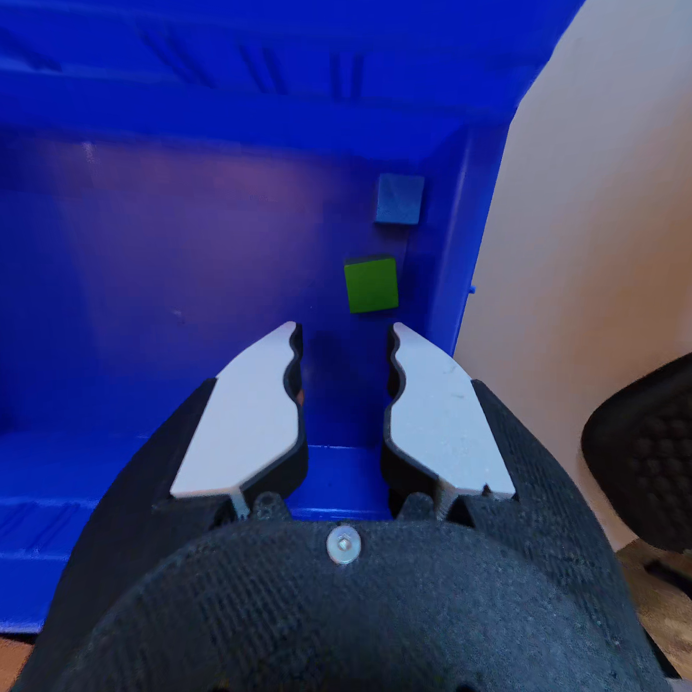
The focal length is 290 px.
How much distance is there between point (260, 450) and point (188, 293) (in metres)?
0.132

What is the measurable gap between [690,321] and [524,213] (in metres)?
0.132

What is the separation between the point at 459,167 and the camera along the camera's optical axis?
0.106 meters

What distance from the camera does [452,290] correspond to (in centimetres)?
12.2

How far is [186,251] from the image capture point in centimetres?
15.9

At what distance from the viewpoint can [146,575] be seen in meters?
0.046

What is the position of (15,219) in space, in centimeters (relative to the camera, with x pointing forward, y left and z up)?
(15.2, 17.3, 6.6)

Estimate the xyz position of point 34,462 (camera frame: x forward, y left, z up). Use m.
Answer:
(0.184, 0.197, -0.074)

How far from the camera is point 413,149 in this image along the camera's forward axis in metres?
0.128

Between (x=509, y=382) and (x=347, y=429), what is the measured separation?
11.5cm

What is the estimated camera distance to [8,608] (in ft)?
0.407

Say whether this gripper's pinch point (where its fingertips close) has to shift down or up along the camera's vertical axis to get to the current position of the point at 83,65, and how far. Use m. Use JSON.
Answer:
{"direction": "up", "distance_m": 0.075}

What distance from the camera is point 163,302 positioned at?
0.170 metres

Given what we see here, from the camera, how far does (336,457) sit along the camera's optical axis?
205 mm

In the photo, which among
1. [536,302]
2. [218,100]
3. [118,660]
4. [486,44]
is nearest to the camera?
[118,660]

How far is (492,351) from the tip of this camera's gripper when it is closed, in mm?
105

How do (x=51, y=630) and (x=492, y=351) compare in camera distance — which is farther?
(x=492, y=351)

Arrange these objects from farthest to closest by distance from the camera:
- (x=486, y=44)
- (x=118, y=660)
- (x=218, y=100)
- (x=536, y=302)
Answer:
1. (x=536, y=302)
2. (x=218, y=100)
3. (x=486, y=44)
4. (x=118, y=660)

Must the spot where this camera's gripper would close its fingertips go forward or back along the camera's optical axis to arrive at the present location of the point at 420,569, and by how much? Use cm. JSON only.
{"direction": "back", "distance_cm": 9.7}

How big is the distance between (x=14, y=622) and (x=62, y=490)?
6.4 centimetres

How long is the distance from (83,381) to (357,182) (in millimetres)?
211

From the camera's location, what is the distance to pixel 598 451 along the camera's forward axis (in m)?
0.204

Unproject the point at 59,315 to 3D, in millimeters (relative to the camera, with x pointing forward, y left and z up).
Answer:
(172, 170, 18)

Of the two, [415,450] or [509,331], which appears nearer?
[415,450]

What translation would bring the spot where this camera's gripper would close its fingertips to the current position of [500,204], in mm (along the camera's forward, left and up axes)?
(9, -82, 66)

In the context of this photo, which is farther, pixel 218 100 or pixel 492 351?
pixel 492 351
